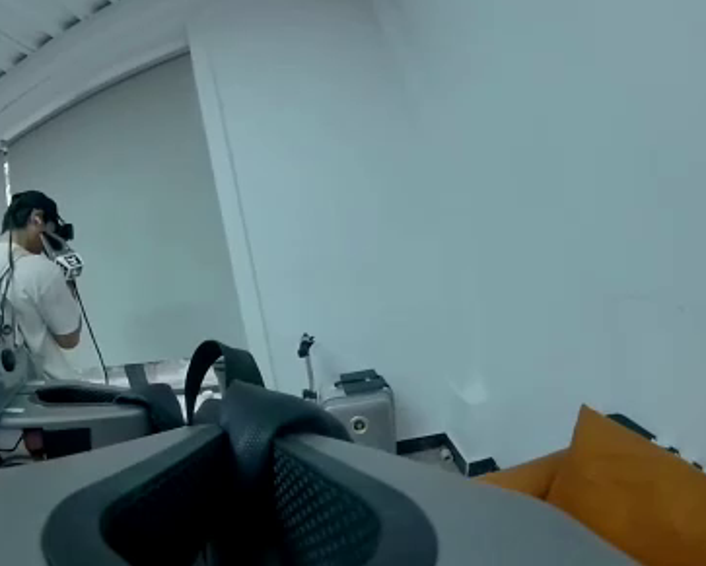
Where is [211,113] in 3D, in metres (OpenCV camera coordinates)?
(-0.707, -0.943, 1.339)

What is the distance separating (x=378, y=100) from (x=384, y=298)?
1030mm

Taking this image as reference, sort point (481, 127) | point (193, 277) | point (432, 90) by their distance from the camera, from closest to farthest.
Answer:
point (481, 127) → point (432, 90) → point (193, 277)

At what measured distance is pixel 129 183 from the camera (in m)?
1.45

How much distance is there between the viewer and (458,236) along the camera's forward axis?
1.48m

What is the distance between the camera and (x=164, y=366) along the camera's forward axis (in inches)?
64.25

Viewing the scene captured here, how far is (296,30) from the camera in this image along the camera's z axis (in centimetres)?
137.1

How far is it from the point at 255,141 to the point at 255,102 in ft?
0.75

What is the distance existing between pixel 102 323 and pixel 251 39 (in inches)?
81.78

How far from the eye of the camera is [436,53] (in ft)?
3.87

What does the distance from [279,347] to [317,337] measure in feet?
0.70

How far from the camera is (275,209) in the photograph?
143.4 cm

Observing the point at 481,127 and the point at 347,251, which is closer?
the point at 481,127

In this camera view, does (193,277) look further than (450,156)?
Yes

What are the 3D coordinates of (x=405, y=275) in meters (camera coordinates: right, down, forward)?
(0.266, -0.040, 1.550)

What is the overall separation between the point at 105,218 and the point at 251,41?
1450 mm

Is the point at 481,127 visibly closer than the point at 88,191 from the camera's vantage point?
Yes

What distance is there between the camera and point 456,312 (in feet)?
5.18

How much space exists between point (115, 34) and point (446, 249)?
7.800ft

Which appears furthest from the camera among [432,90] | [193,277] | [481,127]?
[193,277]

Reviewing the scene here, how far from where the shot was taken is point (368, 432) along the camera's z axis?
1.27 meters

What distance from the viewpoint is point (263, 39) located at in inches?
53.07

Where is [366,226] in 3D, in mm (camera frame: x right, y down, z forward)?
(73, -281, 1505)
